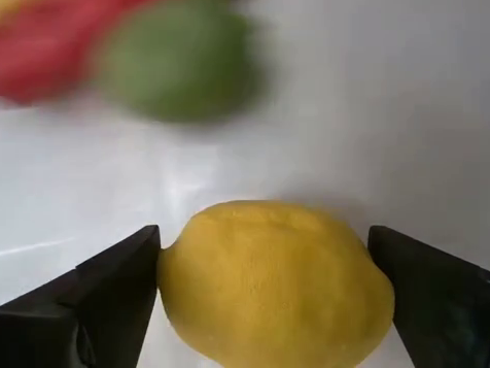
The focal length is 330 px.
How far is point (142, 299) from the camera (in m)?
0.086
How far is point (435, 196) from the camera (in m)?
0.125
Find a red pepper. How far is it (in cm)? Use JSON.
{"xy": [23, 62], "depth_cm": 12.8}
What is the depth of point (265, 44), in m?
0.141
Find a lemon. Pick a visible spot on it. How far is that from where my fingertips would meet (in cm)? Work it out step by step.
Where the fingertips would meet: pixel (267, 244), depth ≈ 11.0 cm
Lemon: pixel (277, 290), depth ≈ 7.5 cm
Ahead = object depth - fingertip depth = 7.5 - 11.0 = -3.5 cm
Right of the fingertips ≈ -0.1 cm
Down from the fingertips ≈ 0.5 cm
Distance = sqrt(ahead^2 + right^2 + down^2) = sqrt((-3.5)^2 + (-0.1)^2 + 0.5^2) = 3.5 cm
